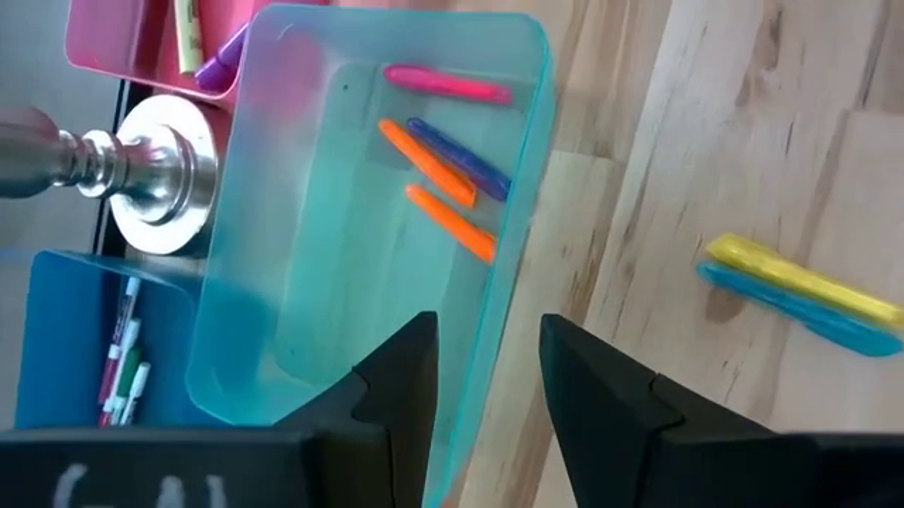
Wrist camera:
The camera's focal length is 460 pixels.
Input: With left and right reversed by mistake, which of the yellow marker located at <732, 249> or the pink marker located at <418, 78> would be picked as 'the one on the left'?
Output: the yellow marker
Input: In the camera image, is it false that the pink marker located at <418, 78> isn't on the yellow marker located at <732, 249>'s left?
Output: yes
